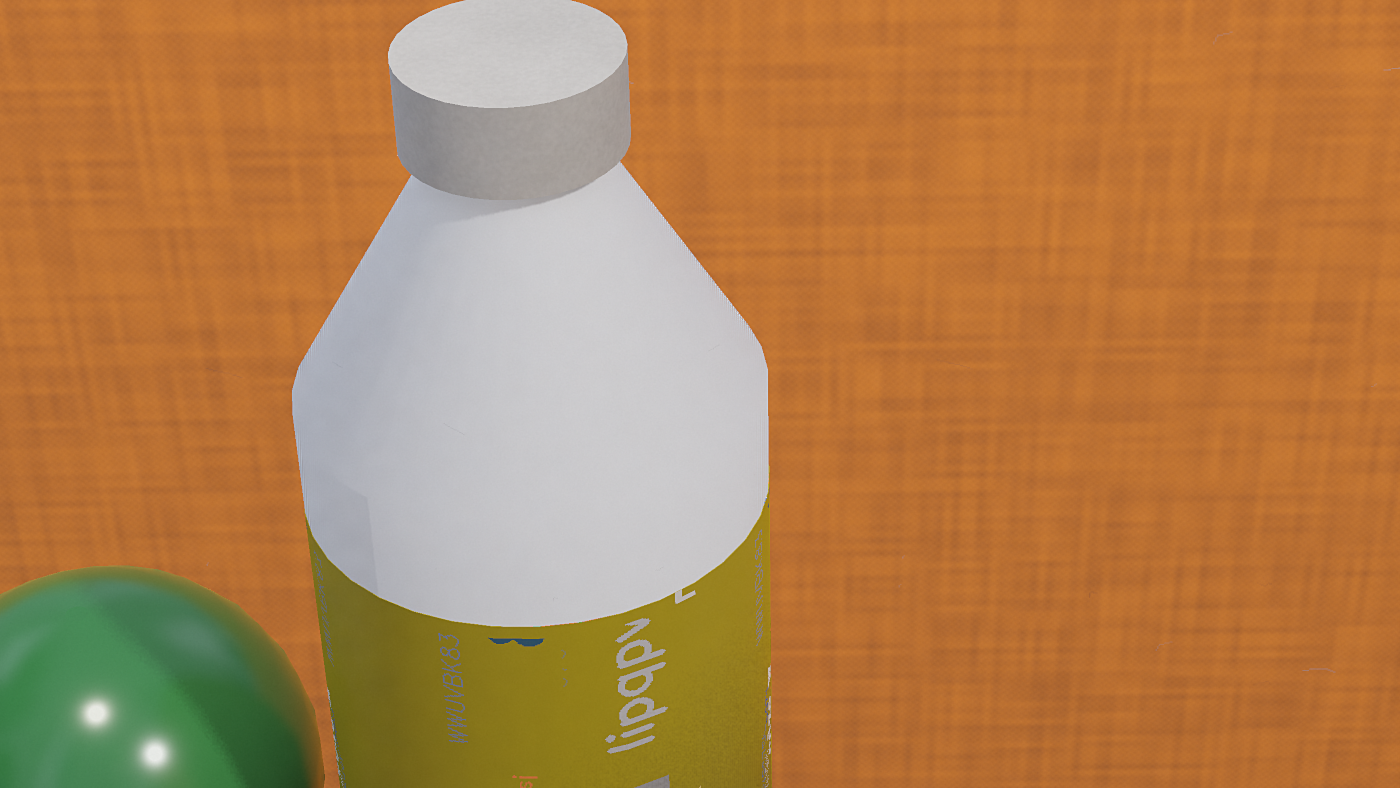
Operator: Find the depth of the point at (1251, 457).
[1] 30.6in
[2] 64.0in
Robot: 1
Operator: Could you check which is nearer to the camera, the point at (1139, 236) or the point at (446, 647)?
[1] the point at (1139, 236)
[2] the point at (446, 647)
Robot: 2
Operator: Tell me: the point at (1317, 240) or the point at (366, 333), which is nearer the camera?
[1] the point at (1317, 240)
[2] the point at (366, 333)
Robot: 2
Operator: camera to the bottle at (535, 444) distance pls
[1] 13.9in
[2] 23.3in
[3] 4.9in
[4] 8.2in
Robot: 1
